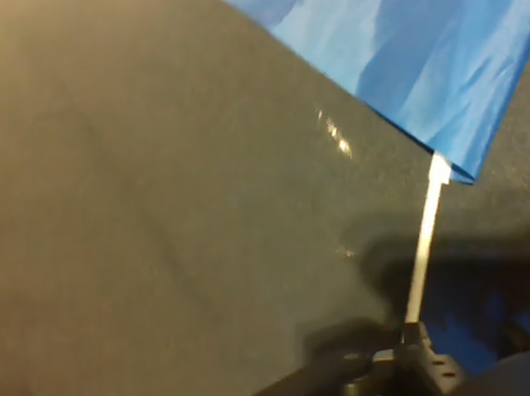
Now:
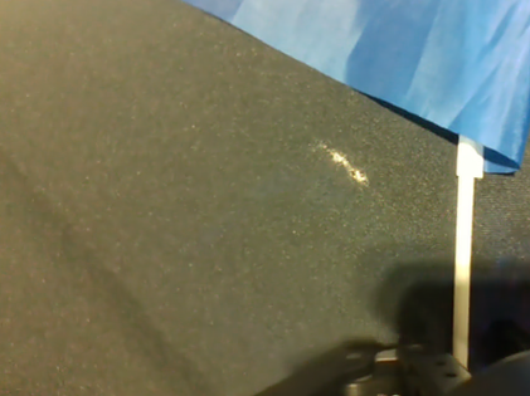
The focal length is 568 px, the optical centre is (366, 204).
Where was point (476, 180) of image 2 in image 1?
[443, 185]
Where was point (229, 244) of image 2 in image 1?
[248, 204]
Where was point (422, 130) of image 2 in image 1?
[408, 139]
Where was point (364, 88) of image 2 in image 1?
[368, 100]
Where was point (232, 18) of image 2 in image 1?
[274, 27]
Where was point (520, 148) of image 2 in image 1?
[478, 168]
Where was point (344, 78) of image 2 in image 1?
[355, 90]
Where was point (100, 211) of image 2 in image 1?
[151, 164]
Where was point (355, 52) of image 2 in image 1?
[366, 71]
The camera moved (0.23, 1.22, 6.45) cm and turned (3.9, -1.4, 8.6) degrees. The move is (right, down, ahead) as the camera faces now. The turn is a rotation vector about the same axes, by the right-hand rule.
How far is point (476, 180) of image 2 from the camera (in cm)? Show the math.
Same point in image 1: (443, 185)
Lens distortion: small
With the camera's turn undone = (443, 185) rotated by (-3.9, 1.4, -8.6) degrees = (456, 211)
Shift in y = 211 - 180 = 31 px
Pixels from centre = 211 - 204 = 7 px
Depth = (focal length * move down - pixels from centre * move ahead) / shift = (568 * 1.22 - 7 * 6.45) / 31 = (692.96 - 45.15) / 31 = 647.81 / 31 = 20.9 cm
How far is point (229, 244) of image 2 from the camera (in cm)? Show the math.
Same point in image 1: (248, 204)
Lens distortion: small
With the camera's turn undone = (248, 204) rotated by (-3.9, 1.4, -8.6) degrees = (266, 259)
Shift in x = 266 - 229 = 37 px
Pixels from centre = 266 - 366 = -100 px
Depth = (focal length * move right - pixels from centre * move ahead) / shift = (568 * 0.23 - (-100) * 6.45) / 37 = (130.64 - (-645)) / 37 = 775.64 / 37 = 21.0 cm
